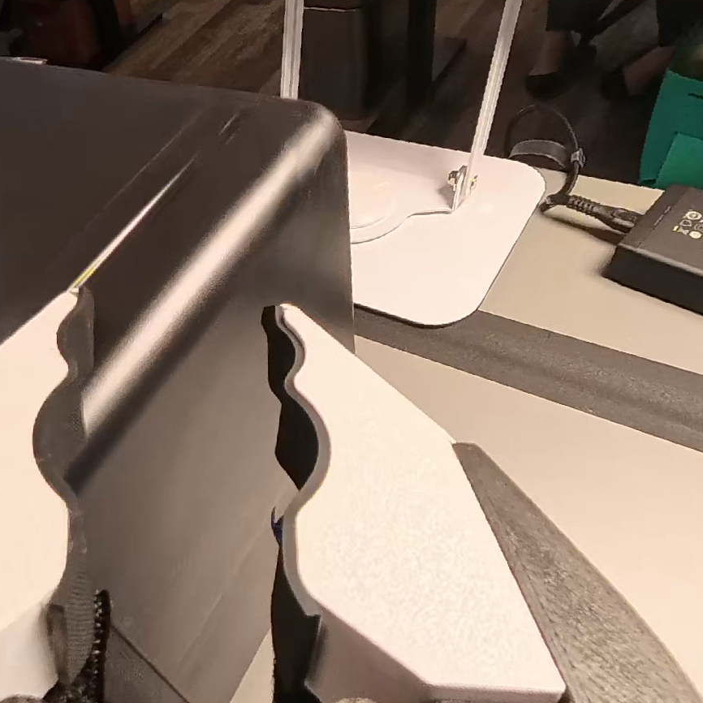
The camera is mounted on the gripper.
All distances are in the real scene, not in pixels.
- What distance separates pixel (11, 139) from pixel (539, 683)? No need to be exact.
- 21 cm
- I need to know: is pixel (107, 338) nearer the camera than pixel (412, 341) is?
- yes
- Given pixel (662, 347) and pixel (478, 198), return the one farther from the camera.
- pixel (478, 198)
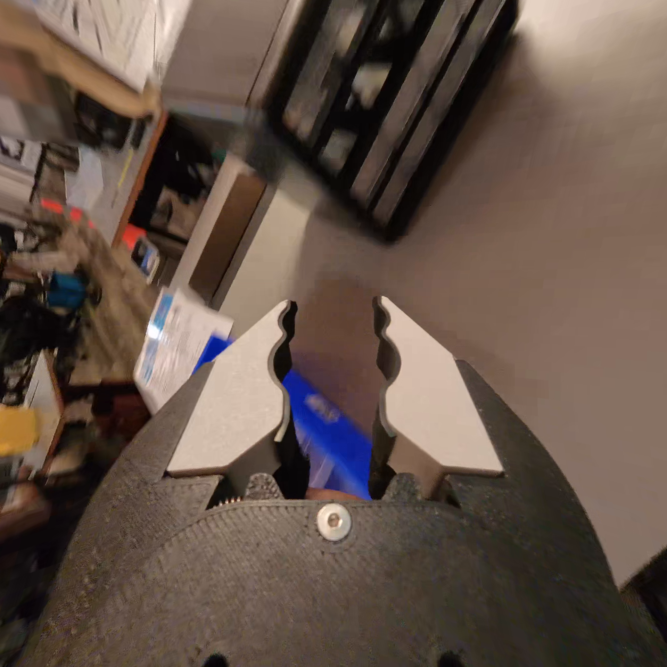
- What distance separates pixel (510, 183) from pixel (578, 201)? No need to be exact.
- 6 cm
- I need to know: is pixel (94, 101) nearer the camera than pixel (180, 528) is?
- no
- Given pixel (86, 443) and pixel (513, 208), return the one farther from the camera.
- pixel (86, 443)
